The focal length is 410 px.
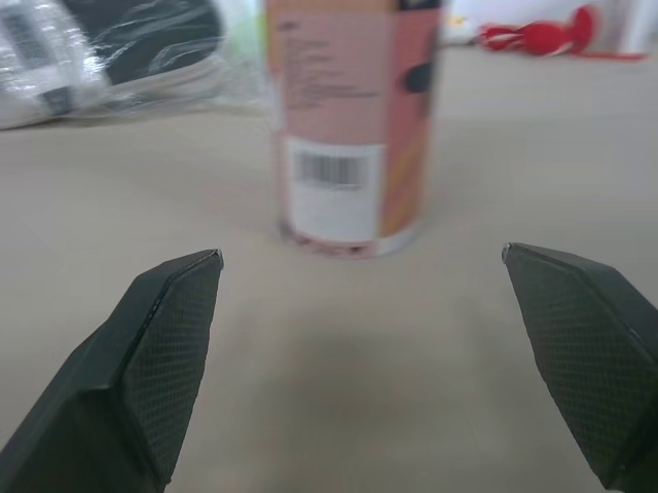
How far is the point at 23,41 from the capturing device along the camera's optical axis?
28.6 cm

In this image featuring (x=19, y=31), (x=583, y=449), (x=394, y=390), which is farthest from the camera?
(x=19, y=31)

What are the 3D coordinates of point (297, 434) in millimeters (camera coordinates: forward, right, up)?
(91, -7, -43)

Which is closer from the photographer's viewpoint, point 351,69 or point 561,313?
point 561,313

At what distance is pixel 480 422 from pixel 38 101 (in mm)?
357

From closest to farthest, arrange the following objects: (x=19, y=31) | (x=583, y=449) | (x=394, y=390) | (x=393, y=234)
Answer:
(x=583, y=449) < (x=394, y=390) < (x=393, y=234) < (x=19, y=31)

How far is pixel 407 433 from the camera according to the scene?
9.4cm

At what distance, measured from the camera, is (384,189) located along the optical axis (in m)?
0.15

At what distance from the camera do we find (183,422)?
73 mm

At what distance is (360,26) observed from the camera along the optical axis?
12.2 cm

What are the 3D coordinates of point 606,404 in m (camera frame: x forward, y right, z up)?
(0.065, 0.045, -0.026)

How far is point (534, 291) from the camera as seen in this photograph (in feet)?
0.29

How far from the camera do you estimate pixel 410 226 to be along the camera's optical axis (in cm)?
16.8

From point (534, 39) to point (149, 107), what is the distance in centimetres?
51.8

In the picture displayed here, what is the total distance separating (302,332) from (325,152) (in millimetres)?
64

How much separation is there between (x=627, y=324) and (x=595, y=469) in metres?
0.03

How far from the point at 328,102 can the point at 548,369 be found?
0.332 feet

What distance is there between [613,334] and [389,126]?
0.10m

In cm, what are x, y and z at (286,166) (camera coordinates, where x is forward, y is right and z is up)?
(16.1, -1.8, 3.1)

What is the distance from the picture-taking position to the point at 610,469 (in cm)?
6.4

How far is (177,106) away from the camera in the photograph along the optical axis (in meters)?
0.34

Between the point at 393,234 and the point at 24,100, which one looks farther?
the point at 24,100
